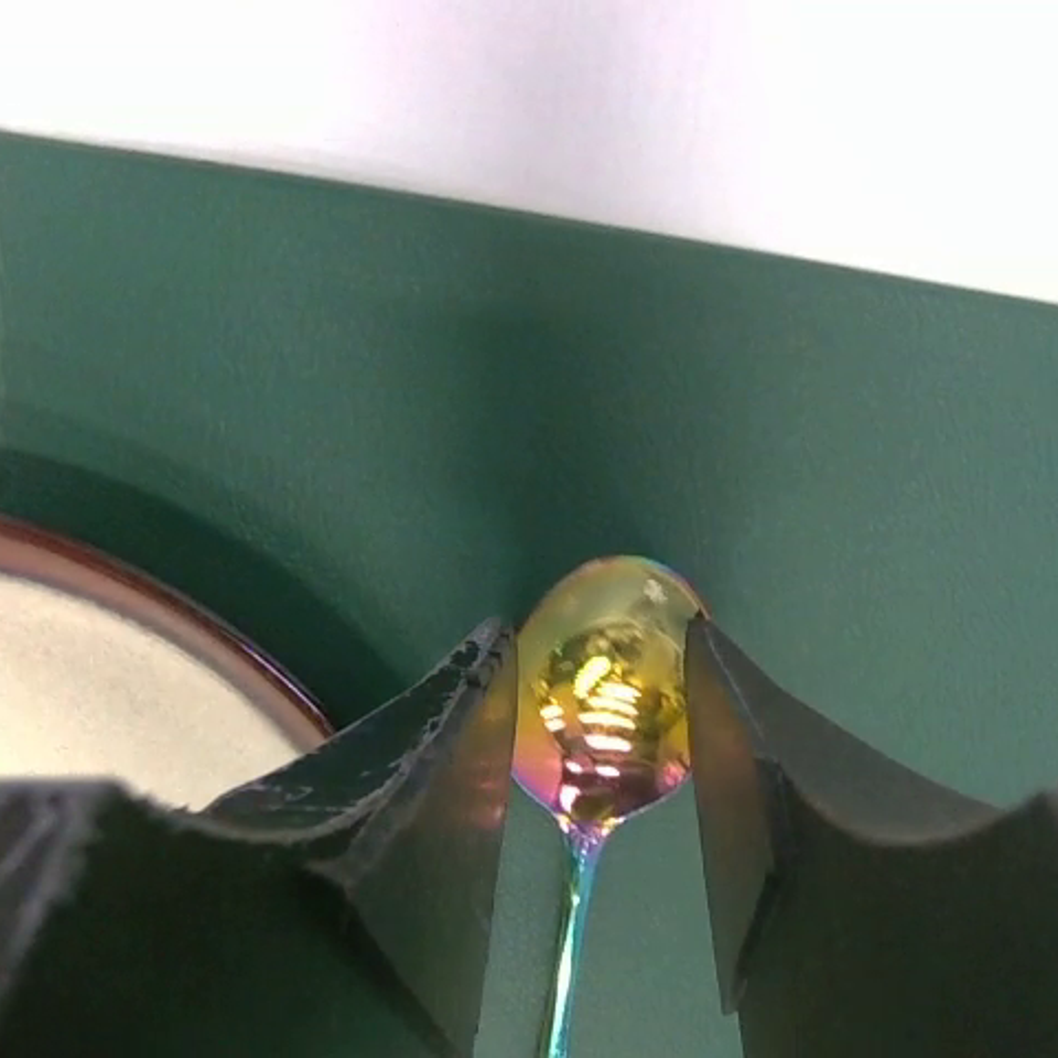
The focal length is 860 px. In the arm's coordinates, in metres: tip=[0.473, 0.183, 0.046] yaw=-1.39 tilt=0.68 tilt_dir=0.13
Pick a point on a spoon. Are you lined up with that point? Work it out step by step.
Spoon: pixel (602, 739)
Where the gripper would land if it went straight down: (601, 636)
Error right in the picture ≈ -0.001 m
Error up in the picture ≈ -0.014 m
Picture right, in the arm's axes = (cos(yaw), sin(yaw)) = (cos(-1.39), sin(-1.39)) = (0.180, -0.984)
Picture up, in the arm's axes = (-sin(yaw), cos(yaw)) = (0.984, 0.180)
Move = error right × picture right + error up × picture up = -0.001 × (0.180, -0.984) + (-0.014) × (0.984, 0.180) = (-0.014, -0.002) m
Target = tip + move = (0.473, 0.183) + (-0.014, -0.002) = (0.459, 0.181) m
Length of the move = √((-0.014)² + (-0.002)²) = 0.014 m
Lined up (within 0.02 m)? 0.014 < 0.02, so yes
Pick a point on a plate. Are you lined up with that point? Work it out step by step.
Plate: pixel (49, 660)
Where the gripper would land if it went straight down: (601, 636)
Error right in the picture ≈ -0.103 m
Error up in the picture ≈ -0.008 m
Picture right, in the arm's axes = (cos(yaw), sin(yaw)) = (cos(-1.39), sin(-1.39)) = (0.180, -0.984)
Picture up, in the arm's axes = (-sin(yaw), cos(yaw)) = (0.984, 0.180)
Move = error right × picture right + error up × picture up = -0.103 × (0.180, -0.984) + (-0.008) × (0.984, 0.180) = (-0.026, 0.100) m
Target = tip + move = (0.473, 0.183) + (-0.026, 0.100) = (0.447, 0.283) m
Length of the move = √((-0.026)² + 0.100²) = 0.103 m
Lined up (within 0.02 m)? 0.103 ≥ 0.02, so no
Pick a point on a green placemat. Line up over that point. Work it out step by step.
Green placemat: pixel (358, 413)
Where the gripper would land if it went straight down: (601, 636)
Error right in the picture ≈ -0.045 m
Error up in the picture ≈ 0.038 m
Picture right, in the arm's axes = (cos(yaw), sin(yaw)) = (cos(-1.39), sin(-1.39)) = (0.180, -0.984)
Picture up, in the arm's axes = (-sin(yaw), cos(yaw)) = (0.984, 0.180)
Move = error right × picture right + error up × picture up = -0.045 × (0.180, -0.984) + 0.038 × (0.984, 0.180) = (0.029, 0.051) m
Target = tip + move = (0.473, 0.183) + (0.029, 0.051) = (0.502, 0.234) m
Length of the move = √(0.029² + 0.051²) = 0.059 m
Lined up before the move (within 0.02 m)? 0.059 ≥ 0.02, so no
